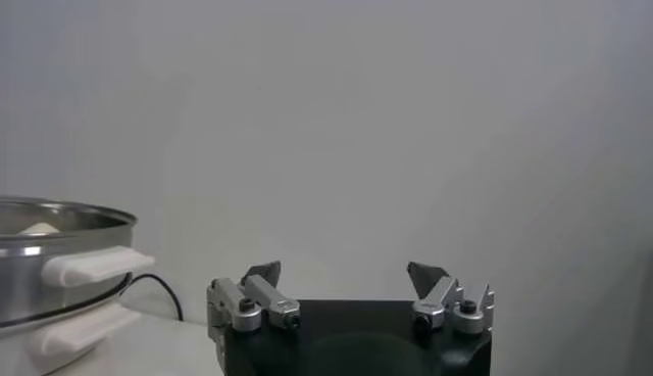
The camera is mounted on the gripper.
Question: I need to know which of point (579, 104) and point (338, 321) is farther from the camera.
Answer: Point (579, 104).

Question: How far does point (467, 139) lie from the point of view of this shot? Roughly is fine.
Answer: 22 in.

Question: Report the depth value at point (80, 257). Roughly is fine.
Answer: 11 in.

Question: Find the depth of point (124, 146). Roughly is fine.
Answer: 27 in.

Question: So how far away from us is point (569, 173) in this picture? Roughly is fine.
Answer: 21 in.

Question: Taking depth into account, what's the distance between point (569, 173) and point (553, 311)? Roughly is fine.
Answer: 9 in.

